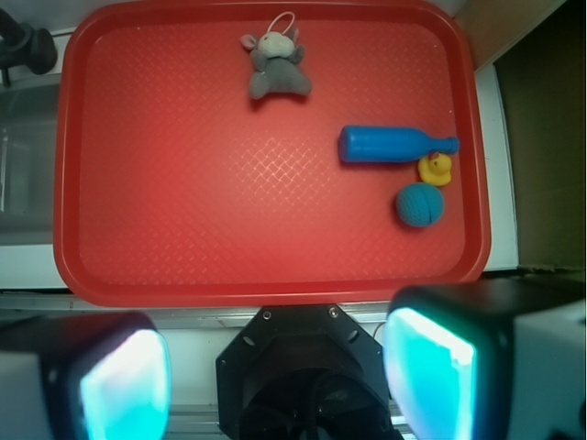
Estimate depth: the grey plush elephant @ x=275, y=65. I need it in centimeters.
26.9 centimeters.
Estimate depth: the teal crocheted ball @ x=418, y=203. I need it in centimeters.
25.8 centimeters.
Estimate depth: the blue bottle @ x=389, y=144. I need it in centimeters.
27.1 centimeters.
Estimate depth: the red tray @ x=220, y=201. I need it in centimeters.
29.3 centimeters.
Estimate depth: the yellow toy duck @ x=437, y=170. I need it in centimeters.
27.6 centimeters.
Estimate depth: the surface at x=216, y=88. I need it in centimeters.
29.8 centimeters.
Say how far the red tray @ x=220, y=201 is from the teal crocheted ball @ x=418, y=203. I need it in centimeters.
18.0 centimeters.
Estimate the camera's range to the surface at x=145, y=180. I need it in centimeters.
29.2 centimeters.
